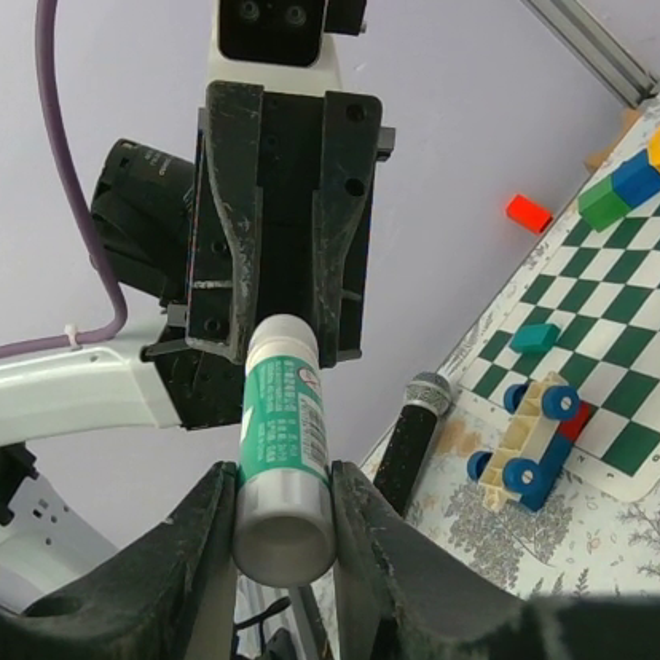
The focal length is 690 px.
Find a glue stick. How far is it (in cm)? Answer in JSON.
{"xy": [284, 510], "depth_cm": 12.2}
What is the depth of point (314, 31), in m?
0.27
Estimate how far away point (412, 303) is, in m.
0.89
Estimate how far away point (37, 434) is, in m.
0.44
